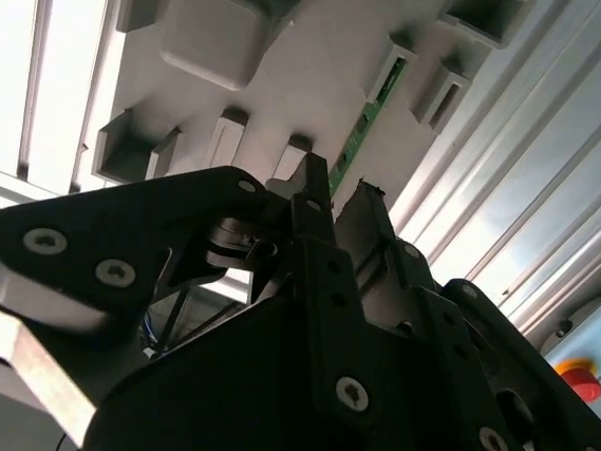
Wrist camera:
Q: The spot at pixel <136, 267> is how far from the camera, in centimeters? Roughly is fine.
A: roughly 8 centimeters
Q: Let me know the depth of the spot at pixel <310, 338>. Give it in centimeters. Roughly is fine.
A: roughly 7 centimeters
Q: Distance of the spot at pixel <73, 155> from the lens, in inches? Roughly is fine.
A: roughly 12 inches
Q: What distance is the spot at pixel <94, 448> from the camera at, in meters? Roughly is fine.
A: roughly 0.05 meters
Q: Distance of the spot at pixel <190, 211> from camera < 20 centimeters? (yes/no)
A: yes
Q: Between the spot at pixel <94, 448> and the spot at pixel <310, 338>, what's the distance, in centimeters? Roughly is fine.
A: roughly 3 centimeters
